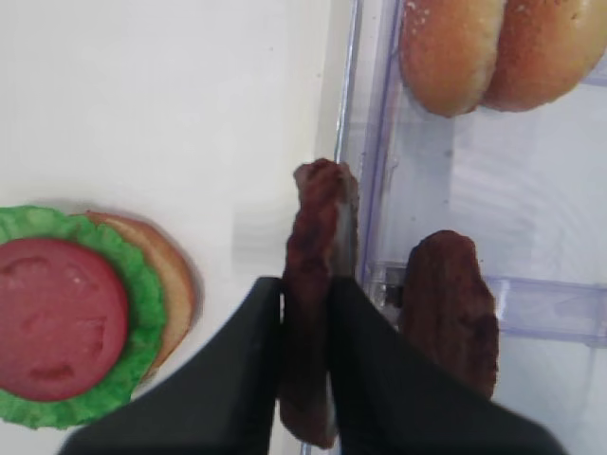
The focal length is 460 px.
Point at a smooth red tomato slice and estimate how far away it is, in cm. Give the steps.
Pixel: (64, 305)
Opposite edges: (64, 241), (64, 399)
Size in the image = 399 - 241 = 158 px
Actual size: about 7.7 cm
Depth = focal length * actual size / size in the image = 460 * 7.7 / 158 = 22.4 cm
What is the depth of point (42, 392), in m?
0.227
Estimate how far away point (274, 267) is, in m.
0.259
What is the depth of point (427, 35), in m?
0.178
